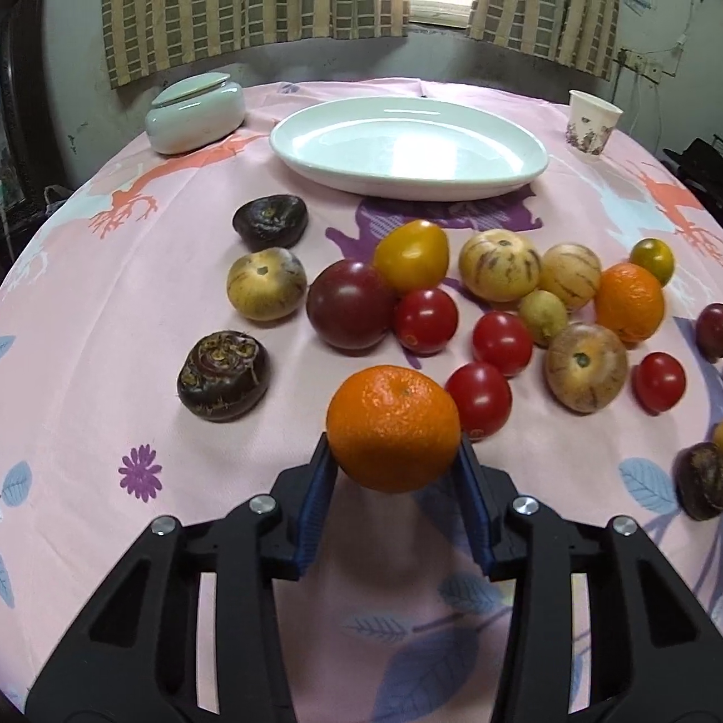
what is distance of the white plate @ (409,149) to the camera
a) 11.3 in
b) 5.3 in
a) 11.3 in
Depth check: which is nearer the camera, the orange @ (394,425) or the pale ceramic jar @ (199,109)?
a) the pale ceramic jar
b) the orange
b) the orange
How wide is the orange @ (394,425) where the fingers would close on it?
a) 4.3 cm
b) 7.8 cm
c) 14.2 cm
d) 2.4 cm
a) 4.3 cm
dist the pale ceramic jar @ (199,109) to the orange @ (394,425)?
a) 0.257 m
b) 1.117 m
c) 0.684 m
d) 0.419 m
d) 0.419 m
